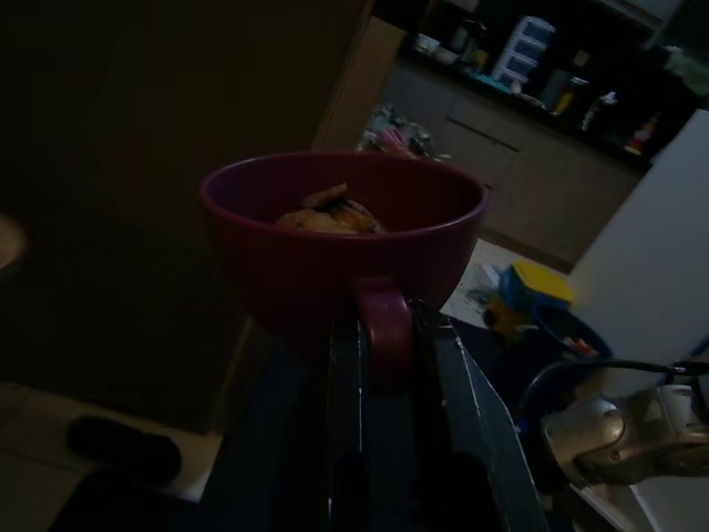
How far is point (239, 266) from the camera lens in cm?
12.8

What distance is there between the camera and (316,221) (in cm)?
16.6

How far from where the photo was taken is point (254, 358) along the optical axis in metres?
0.81

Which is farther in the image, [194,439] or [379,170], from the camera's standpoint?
[194,439]

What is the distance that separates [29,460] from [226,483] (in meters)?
0.35

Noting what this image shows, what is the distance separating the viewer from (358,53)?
22.26 inches

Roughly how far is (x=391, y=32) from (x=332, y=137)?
0.15m

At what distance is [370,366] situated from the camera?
0.09m

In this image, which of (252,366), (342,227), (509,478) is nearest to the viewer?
(509,478)

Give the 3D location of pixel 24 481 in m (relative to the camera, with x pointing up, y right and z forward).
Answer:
(-0.369, -0.566, 0.778)

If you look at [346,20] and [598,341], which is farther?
[598,341]

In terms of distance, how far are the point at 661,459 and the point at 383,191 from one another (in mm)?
286

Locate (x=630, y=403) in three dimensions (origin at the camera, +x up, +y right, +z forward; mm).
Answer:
(-104, 209, 339)

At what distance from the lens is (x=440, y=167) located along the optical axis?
19.3cm

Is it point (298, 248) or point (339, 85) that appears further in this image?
point (339, 85)

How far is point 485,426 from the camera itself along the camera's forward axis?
0.226ft

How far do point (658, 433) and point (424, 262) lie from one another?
0.984 ft

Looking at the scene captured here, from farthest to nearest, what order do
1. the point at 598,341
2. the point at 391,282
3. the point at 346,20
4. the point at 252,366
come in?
the point at 598,341 → the point at 252,366 → the point at 346,20 → the point at 391,282

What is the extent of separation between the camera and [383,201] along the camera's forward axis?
0.683 ft

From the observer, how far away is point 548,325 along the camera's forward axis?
144.8 centimetres

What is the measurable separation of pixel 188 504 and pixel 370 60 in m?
0.80

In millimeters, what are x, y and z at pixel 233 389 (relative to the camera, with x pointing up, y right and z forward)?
(-233, -231, 857)

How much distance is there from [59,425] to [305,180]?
3.011 feet
